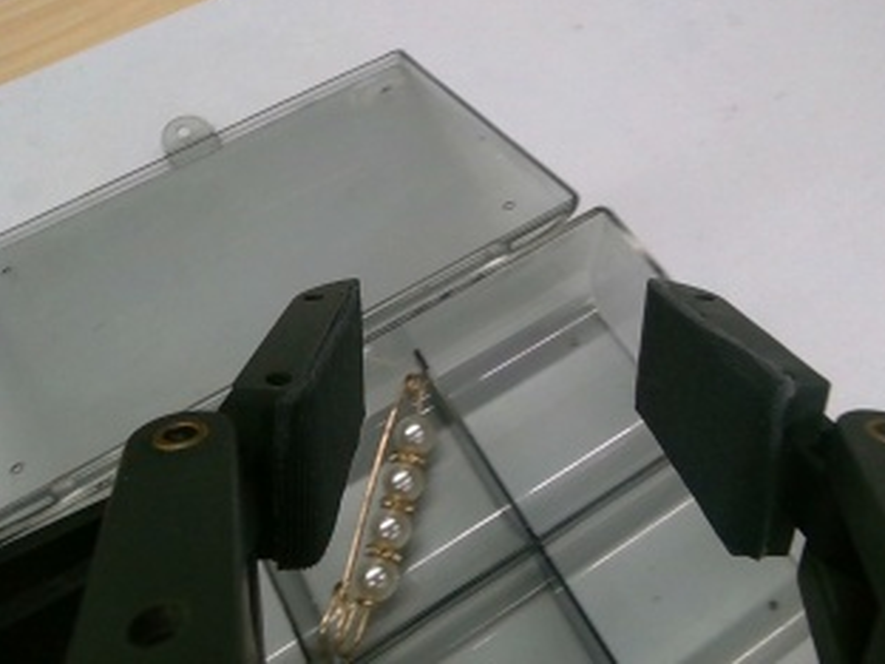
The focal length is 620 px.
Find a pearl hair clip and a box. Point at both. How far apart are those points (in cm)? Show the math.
Pearl hair clip: at (367, 583), depth ≈ 16.5 cm
Box: at (367, 185), depth ≈ 22.3 cm
Gap across the image ≈ 12.0 cm
Depth gap = 22.3 − 16.5 = 5.8 cm
Straight-line distance = √(gap across the image² + depth gap²) = √(12.0² + 5.8²) = 13.3 cm
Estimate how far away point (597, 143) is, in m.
0.232
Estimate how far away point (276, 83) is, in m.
0.255
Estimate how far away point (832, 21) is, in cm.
25.3
